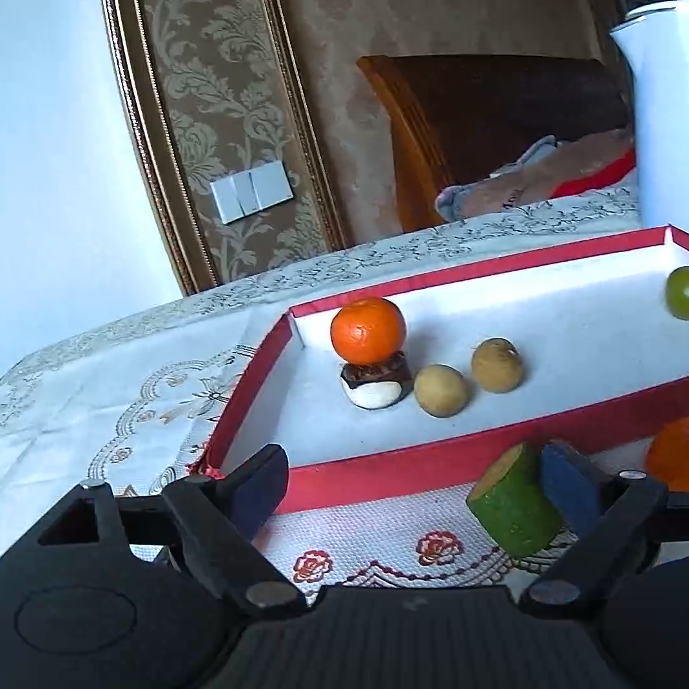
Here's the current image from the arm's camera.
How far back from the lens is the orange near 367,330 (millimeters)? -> ~262 millimeters.
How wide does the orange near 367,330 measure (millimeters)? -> ~42 millimeters.
